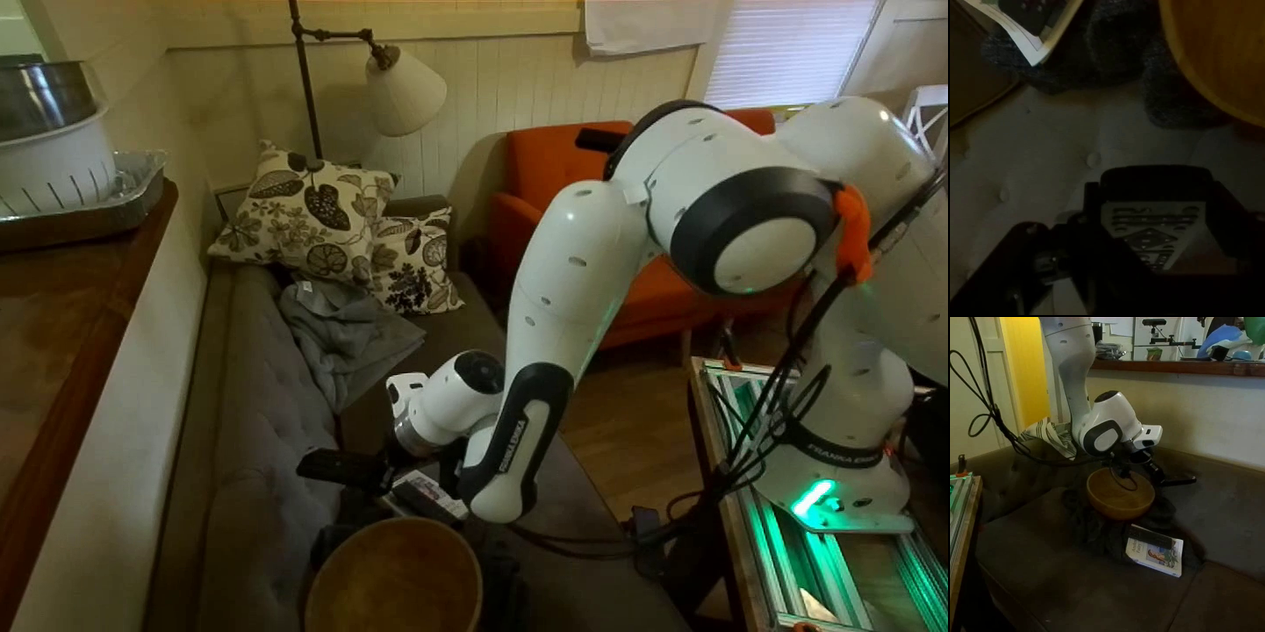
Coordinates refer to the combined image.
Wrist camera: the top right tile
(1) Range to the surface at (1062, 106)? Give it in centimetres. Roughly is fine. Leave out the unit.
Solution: 45
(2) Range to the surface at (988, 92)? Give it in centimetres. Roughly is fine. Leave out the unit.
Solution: 49
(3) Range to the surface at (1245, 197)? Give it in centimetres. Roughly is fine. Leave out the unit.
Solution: 31
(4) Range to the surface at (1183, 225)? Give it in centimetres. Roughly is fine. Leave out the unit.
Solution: 17
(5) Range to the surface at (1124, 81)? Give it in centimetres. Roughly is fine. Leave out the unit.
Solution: 39
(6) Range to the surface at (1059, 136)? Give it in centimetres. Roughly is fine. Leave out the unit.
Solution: 44
